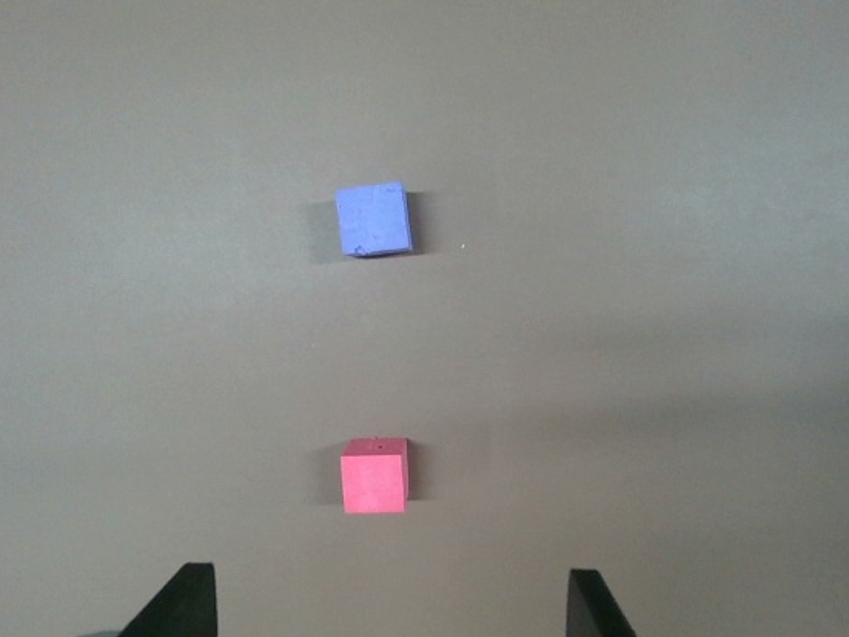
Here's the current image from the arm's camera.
Q: Sliding a ruler held flat across the picture from its bottom edge upward, which of the purple-blue cube located at x=375, y=221 or the pinkish-red cube located at x=375, y=474 does the ruler reach first?
A: the pinkish-red cube
Q: If the picture were mirrored top-to-bottom, would the purple-blue cube located at x=375, y=221 then sit nearer the top edge than the pinkish-red cube located at x=375, y=474?
A: no
